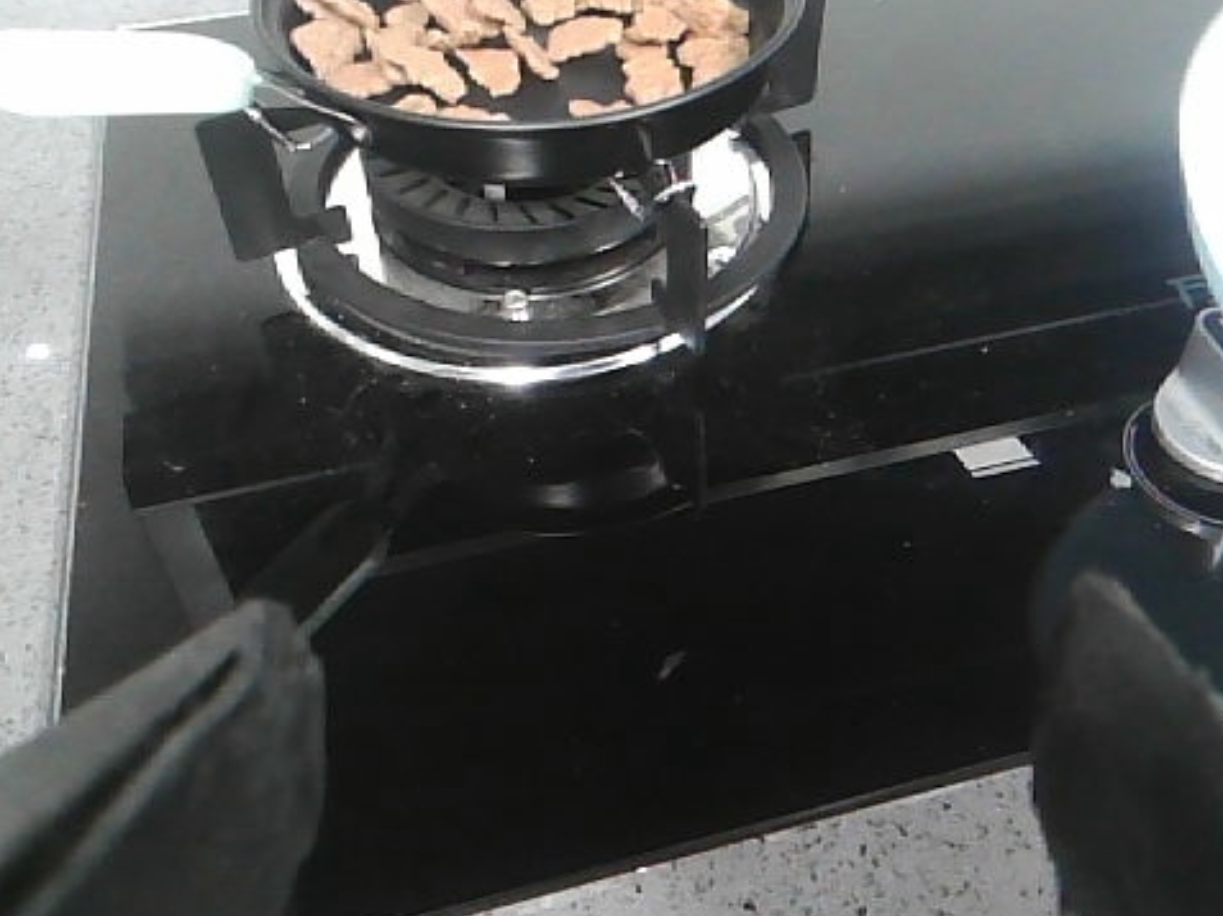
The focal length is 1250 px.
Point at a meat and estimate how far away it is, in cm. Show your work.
Location: (580, 37)
Edge pixels: (546, 48), (619, 23)
Size in the image = sqrt((619 - 546)^2 + (48 - 23)^2) = 77 px
True size: about 2.5 cm
Depth = focal length * true size / size in the image = 1250 * 2.5 / 77 = 40.6 cm
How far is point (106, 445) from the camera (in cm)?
37.1
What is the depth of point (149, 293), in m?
0.418
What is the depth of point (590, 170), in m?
0.344
